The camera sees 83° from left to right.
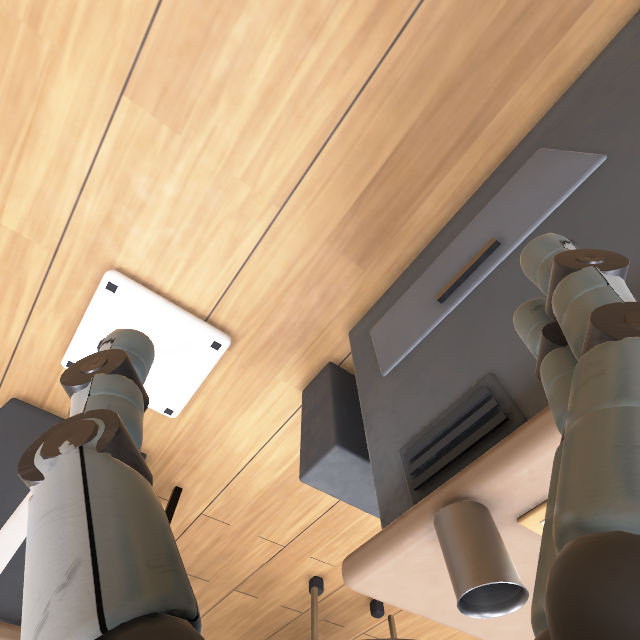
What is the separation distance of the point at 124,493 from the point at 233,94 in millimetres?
1058

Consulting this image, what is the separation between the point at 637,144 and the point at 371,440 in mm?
743

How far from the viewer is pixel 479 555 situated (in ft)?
1.319

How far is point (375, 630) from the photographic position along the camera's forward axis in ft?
7.627

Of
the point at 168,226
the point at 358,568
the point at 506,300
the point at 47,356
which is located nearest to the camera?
the point at 358,568

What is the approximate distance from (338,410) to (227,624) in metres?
2.090

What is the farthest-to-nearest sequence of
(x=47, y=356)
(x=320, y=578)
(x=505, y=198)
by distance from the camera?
(x=320, y=578), (x=47, y=356), (x=505, y=198)

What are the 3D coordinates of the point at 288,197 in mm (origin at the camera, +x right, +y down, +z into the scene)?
(-90, -352, 1038)

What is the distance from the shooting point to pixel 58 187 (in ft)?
3.323

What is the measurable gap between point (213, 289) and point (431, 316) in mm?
690

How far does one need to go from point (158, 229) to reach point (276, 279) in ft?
1.239

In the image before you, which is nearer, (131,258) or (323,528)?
(131,258)

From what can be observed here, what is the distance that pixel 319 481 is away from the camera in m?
1.025

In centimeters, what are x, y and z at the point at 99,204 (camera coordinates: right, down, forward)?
(-63.3, -33.2, 103.7)

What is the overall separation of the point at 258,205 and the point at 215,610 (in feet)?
7.854

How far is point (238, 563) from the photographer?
1.928m

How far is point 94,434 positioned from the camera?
0.078 meters

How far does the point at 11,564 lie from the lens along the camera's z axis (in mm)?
1025

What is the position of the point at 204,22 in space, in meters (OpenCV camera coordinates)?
(-0.271, -0.697, 0.846)

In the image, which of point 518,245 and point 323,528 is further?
point 323,528

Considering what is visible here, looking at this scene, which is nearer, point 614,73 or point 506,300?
point 506,300

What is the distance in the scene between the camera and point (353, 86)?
91.2cm

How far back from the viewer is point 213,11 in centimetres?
83.7
